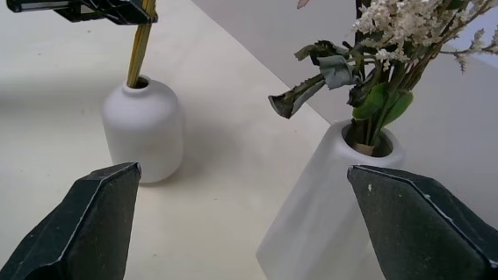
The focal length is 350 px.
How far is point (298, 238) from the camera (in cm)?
23.0
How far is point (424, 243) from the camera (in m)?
0.071
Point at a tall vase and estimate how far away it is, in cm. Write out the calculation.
Location: (143, 119)
Edges: (106, 136), (182, 124)
Size in the image = √((182 − 106)² + (136 − 124)²) = 77 px
Actual size ≈ 6.6 cm
Depth = focal length × actual size ÷ size in the image = 350 × 6.6 ÷ 77 = 30.0 cm
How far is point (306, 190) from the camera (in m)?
0.218
